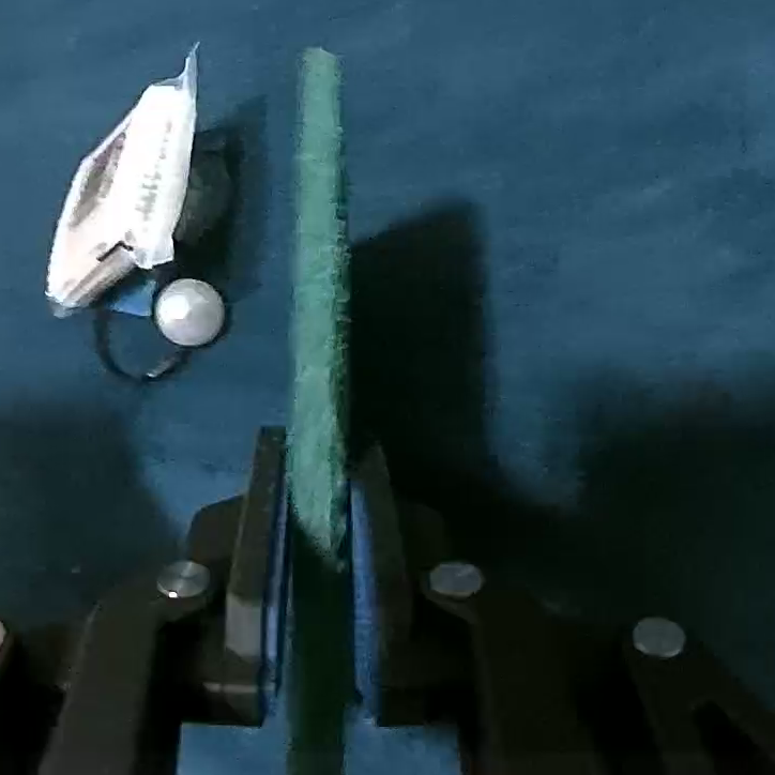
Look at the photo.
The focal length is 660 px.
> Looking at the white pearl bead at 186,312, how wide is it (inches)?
1.0 in
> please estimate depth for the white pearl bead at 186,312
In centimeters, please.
22.8 cm
